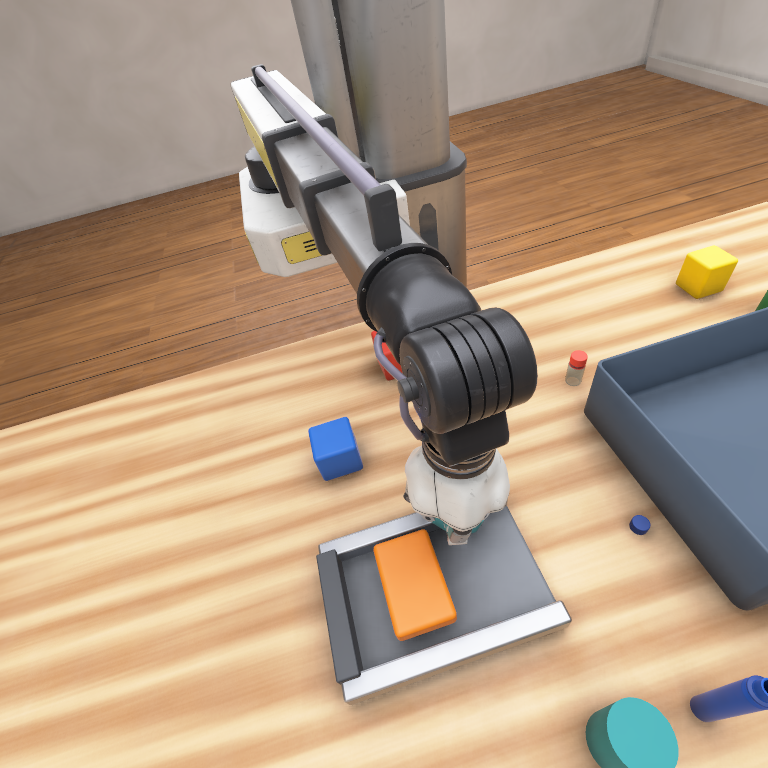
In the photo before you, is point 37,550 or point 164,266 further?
point 164,266

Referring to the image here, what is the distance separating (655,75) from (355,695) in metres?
4.70

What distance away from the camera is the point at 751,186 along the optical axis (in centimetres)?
220.8

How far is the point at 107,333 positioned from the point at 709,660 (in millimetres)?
2559

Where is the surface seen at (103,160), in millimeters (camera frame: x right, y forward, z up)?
(-2058, 3166, 1640)

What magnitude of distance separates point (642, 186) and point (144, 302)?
2.81 metres

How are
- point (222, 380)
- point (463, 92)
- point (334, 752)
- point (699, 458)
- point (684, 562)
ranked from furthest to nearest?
point (463, 92), point (222, 380), point (699, 458), point (684, 562), point (334, 752)

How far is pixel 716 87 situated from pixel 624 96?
58.3 cm

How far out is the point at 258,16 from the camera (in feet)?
9.33

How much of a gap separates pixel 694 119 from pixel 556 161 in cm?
100.2

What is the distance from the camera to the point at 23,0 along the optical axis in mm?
2527

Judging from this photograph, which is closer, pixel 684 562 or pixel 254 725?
pixel 254 725

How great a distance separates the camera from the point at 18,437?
71.2 centimetres

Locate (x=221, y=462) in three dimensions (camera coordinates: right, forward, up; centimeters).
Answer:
(-23.1, 61.3, -11.2)

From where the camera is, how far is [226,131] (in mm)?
3241

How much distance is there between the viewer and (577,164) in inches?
104.74

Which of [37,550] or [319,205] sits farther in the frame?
[37,550]

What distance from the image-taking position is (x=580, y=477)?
51.6 centimetres

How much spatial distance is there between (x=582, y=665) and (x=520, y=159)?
307.1 cm

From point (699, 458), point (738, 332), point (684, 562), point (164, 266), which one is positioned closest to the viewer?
point (684, 562)

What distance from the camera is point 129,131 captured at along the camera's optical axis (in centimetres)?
308.7

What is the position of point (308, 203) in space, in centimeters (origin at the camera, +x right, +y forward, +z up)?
(-7.8, 44.6, 18.7)

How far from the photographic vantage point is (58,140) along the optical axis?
9.899 feet
